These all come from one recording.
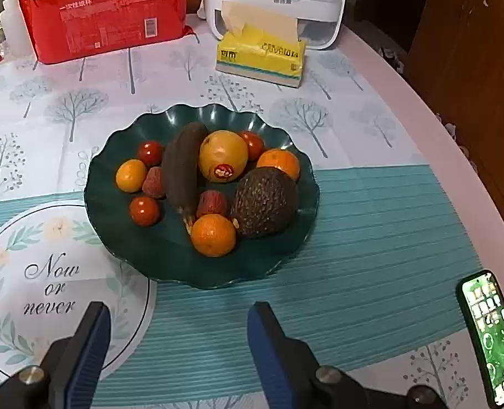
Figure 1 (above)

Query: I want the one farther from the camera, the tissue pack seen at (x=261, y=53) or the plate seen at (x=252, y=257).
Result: The tissue pack
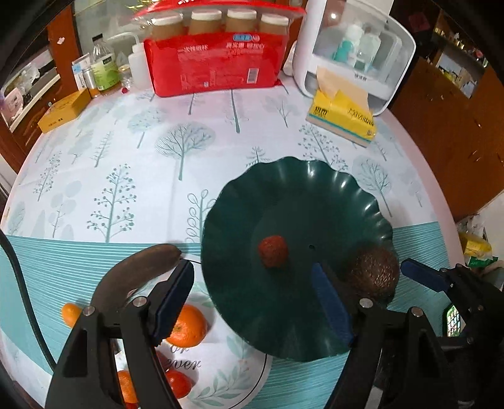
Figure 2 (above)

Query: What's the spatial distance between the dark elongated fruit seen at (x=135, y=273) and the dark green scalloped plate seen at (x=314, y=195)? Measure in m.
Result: About 0.233 m
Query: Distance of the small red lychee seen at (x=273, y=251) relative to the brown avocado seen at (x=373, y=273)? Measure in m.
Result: About 0.103 m
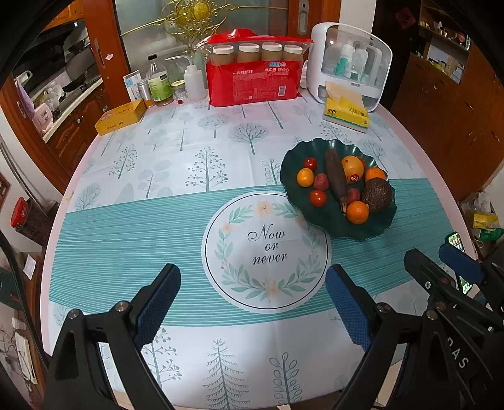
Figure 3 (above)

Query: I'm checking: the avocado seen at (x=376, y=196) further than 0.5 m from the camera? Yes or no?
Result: No
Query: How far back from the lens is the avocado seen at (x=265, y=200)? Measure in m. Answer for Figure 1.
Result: About 0.297 m
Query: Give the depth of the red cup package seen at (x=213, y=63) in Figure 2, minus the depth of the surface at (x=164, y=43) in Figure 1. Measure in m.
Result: -0.279 m
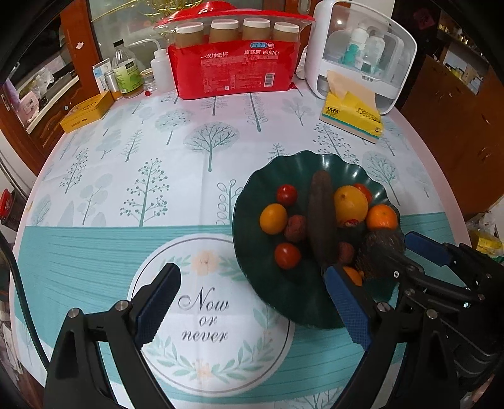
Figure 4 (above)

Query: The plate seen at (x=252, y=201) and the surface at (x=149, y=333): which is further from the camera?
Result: The plate seen at (x=252, y=201)
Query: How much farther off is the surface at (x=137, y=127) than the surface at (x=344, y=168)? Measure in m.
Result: About 0.075 m
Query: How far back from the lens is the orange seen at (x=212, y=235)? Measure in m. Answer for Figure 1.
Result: About 0.291 m
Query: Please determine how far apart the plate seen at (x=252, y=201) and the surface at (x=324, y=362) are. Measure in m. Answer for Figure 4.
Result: About 0.220 m
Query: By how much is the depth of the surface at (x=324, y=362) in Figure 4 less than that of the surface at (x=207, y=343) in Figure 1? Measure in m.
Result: 0.102 m
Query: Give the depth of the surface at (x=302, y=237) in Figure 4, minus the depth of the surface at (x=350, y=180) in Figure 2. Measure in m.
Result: -0.032 m
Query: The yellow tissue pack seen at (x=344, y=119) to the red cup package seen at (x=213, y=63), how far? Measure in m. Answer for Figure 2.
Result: About 0.272 m
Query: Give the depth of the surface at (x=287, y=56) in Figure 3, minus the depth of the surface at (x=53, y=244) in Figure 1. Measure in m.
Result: 0.111 m
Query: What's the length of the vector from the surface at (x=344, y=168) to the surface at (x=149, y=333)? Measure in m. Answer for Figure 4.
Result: About 0.307 m
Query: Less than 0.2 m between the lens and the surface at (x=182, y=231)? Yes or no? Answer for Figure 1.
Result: No
